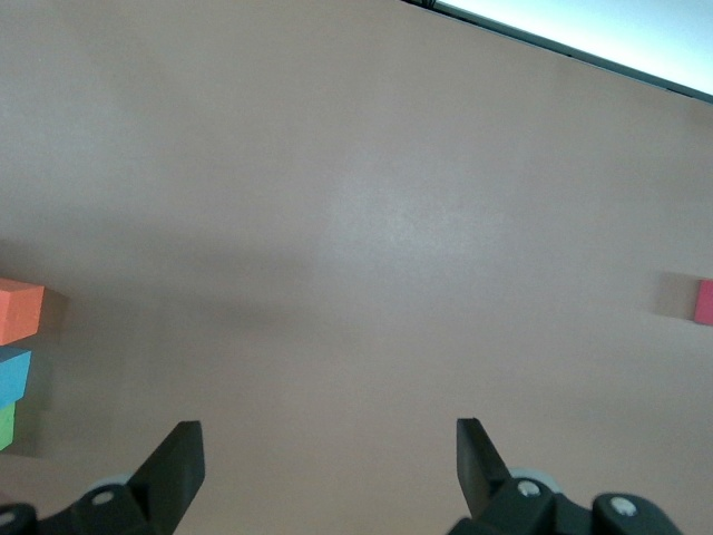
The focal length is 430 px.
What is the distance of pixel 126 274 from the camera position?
0.523 meters

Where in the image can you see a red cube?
(703,301)

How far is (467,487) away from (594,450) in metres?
0.579

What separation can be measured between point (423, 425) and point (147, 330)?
14.73 inches

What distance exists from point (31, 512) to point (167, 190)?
47.2 centimetres

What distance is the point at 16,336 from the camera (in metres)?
0.481

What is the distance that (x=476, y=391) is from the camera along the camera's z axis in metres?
0.575

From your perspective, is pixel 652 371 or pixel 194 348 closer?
pixel 194 348

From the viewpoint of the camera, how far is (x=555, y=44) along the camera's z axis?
55.0 cm

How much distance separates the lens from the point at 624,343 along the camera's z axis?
1.933ft

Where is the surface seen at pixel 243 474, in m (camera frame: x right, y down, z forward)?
(-0.150, 0.266, 0.555)

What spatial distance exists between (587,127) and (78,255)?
26.12 inches

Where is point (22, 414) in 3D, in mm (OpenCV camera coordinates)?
(-413, 178, 525)

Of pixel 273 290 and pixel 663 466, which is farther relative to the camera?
pixel 663 466

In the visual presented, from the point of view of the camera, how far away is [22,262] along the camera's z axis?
0.511m

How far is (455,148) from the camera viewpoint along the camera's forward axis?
21.61 inches

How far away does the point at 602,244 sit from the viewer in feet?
1.889
